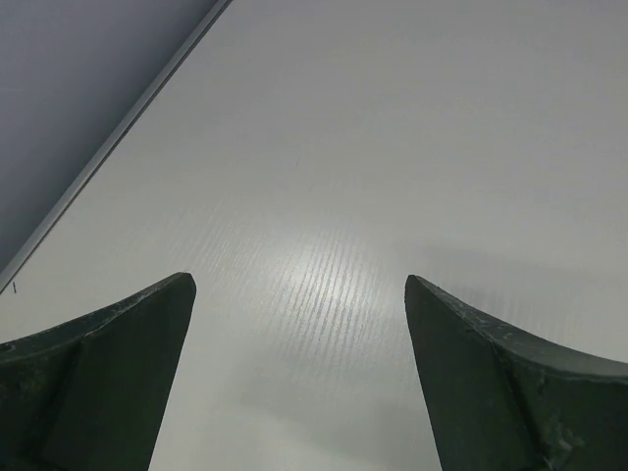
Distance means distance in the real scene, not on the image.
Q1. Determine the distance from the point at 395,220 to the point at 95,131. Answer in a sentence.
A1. A straight line from the point at 395,220 to the point at 95,131 would be 302 mm long.

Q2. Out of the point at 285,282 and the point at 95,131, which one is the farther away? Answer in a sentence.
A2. Checking the point at 285,282 against the point at 95,131, the farther from the camera turns out to be the point at 95,131.

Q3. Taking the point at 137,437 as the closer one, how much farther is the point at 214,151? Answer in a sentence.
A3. The point at 214,151 is more remote from the camera than the point at 137,437 by 202 mm.

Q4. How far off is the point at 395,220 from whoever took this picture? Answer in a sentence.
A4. The distance between the lens and the point at 395,220 is 261 mm.

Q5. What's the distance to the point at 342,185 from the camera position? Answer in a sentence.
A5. Measured from the camera, the point at 342,185 is 279 mm away.

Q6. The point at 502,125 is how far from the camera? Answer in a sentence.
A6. The distance between the camera and the point at 502,125 comes out to 293 mm.

